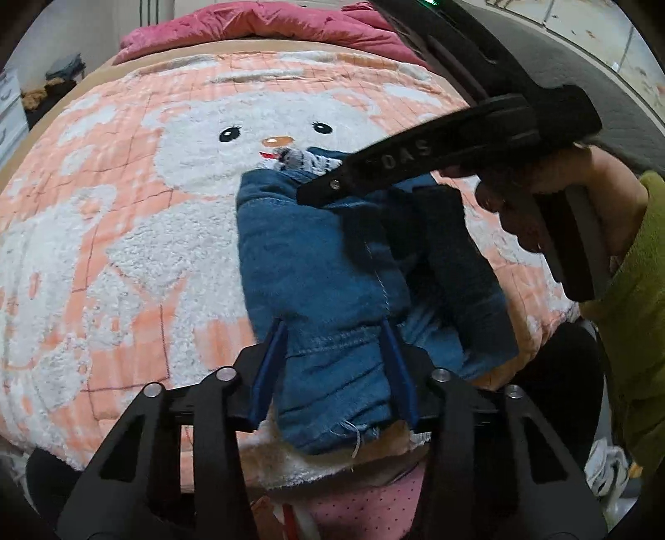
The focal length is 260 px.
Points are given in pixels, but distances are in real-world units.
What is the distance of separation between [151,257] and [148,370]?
81 mm

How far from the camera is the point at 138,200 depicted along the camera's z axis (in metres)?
0.179

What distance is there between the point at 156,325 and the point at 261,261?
0.275 feet

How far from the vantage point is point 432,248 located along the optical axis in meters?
0.145

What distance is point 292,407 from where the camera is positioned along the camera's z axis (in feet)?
0.348

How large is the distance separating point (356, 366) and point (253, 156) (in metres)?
0.221

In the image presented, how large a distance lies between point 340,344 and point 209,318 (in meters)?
0.085

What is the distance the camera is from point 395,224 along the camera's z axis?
15.2cm

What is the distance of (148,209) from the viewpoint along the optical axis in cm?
17.5

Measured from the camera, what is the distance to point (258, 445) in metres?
0.118

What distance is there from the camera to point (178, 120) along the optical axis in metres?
0.251

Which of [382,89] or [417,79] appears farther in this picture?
[417,79]

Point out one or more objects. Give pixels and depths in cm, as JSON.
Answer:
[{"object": "denim pants", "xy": [315, 266], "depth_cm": 13.3}]

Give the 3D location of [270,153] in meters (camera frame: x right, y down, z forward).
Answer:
(-0.064, -0.117, 0.244)

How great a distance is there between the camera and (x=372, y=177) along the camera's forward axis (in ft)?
0.322

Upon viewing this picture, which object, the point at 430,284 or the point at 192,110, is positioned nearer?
the point at 430,284

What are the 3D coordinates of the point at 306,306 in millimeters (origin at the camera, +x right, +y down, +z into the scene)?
(-13, 20, 123)

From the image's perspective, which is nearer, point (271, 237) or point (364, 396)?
point (364, 396)
